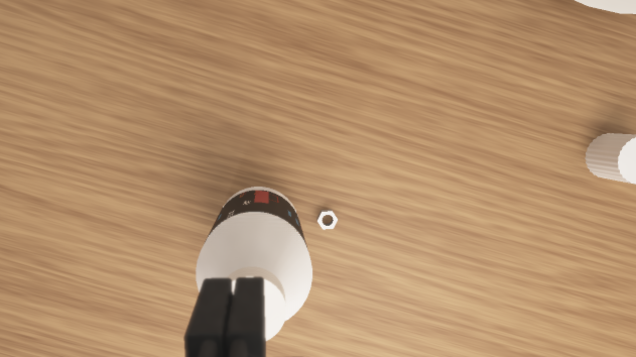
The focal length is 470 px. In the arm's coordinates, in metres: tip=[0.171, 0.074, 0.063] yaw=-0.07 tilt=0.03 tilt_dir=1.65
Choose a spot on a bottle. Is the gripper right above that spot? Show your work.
Bottle: at (260, 251)
Going straight down, the gripper lands at: (249, 229)
Offset right in the picture ~ 0.005 m
Offset up in the picture ~ -0.007 m
Picture right, in the arm's axes = (cos(yaw), sin(yaw)) = (cos(-0.07), sin(-0.07)) = (0.998, -0.070)
Picture up, in the arm's axes = (-sin(yaw), cos(yaw)) = (0.070, 0.998)
Move = offset right * picture right + offset up * picture up = 0.005 * (0.998, -0.070) + (-0.007) * (0.070, 0.998) = (0.005, -0.007) m
Goal = tip + move = (0.171, 0.074) + (0.005, -0.007) = (0.176, 0.067) m
Distance to move = sqrt(0.005**2 + (-0.007)**2) = 0.009 m
Lined up (within 0.02 m)? 0.009 < 0.02, so yes
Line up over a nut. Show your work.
Nut: at (329, 225)
Going straight down, the gripper lands at: (249, 229)
Offset right in the picture ~ 0.053 m
Offset up in the picture ~ -0.023 m
Picture right, in the arm's axes = (cos(yaw), sin(yaw)) = (cos(-0.07), sin(-0.07)) = (0.998, -0.070)
Picture up, in the arm's axes = (-sin(yaw), cos(yaw)) = (0.070, 0.998)
Move = offset right * picture right + offset up * picture up = 0.053 * (0.998, -0.070) + (-0.023) * (0.070, 0.998) = (0.051, -0.027) m
Goal = tip + move = (0.171, 0.074) + (0.051, -0.027) = (0.222, 0.047) m
Distance to move = sqrt(0.051**2 + (-0.027)**2) = 0.058 m
Already lined up (within 0.02 m)? 0.058 >= 0.02, so no
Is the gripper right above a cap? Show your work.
Cap: at (614, 157)
Going straight down, the gripper lands at: (249, 229)
Offset right in the picture ~ 0.238 m
Offset up in the picture ~ 0.025 m
Picture right, in the arm's axes = (cos(yaw), sin(yaw)) = (cos(-0.07), sin(-0.07)) = (0.998, -0.070)
Picture up, in the arm's axes = (-sin(yaw), cos(yaw)) = (0.070, 0.998)
Move = offset right * picture right + offset up * picture up = 0.238 * (0.998, -0.070) + 0.025 * (0.070, 0.998) = (0.239, 0.008) m
Goal = tip + move = (0.171, 0.074) + (0.239, 0.008) = (0.410, 0.082) m
Distance to move = sqrt(0.239**2 + 0.008**2) = 0.239 m
Lined up (within 0.02 m)? 0.239 >= 0.02, so no
